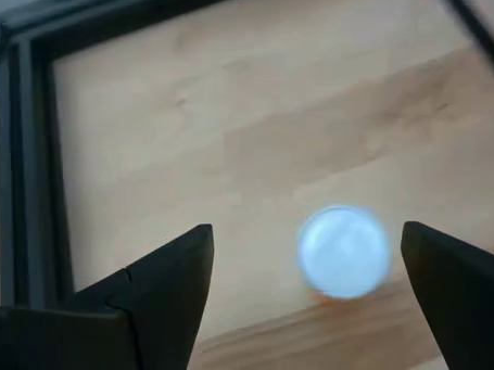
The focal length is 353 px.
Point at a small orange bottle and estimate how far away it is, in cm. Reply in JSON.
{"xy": [344, 252], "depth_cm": 9.9}
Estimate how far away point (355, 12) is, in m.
0.213
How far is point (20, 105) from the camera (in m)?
0.191
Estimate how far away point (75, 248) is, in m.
0.171
